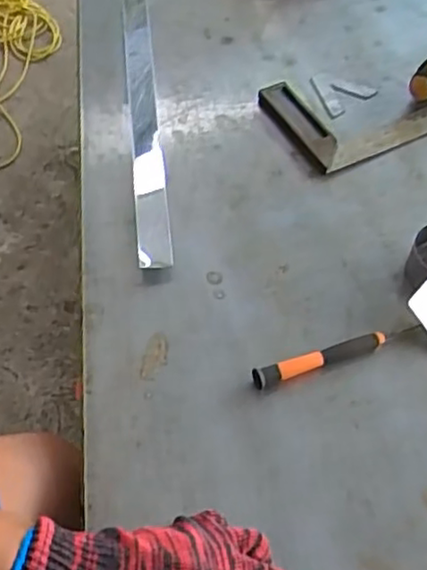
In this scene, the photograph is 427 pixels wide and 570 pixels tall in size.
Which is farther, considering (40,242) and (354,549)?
(40,242)

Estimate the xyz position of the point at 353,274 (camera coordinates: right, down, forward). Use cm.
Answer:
(10.6, -0.7, 52.5)

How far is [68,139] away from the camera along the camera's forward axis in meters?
1.741

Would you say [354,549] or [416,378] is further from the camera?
[416,378]

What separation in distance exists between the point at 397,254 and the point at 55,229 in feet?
3.731

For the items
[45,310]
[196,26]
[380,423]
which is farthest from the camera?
[45,310]

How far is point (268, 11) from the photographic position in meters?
0.734

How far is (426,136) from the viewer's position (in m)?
0.615

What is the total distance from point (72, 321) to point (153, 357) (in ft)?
3.226

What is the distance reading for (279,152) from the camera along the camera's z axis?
1.982 feet

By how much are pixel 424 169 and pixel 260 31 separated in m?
0.231

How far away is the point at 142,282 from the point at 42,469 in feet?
0.525

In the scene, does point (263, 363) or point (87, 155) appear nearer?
point (263, 363)

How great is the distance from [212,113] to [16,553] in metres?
0.439

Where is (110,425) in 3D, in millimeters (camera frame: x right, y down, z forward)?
(-70, 96, 449)

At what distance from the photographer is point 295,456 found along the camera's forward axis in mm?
434

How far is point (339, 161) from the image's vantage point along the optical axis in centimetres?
59.2

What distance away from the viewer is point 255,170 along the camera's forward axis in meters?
0.591

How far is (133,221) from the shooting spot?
560 mm

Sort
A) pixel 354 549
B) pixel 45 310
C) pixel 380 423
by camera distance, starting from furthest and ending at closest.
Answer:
pixel 45 310
pixel 380 423
pixel 354 549

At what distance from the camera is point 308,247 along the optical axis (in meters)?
0.543

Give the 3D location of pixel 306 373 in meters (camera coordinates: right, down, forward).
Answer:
(0.065, 0.062, 0.469)

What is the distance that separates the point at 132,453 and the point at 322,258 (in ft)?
0.701
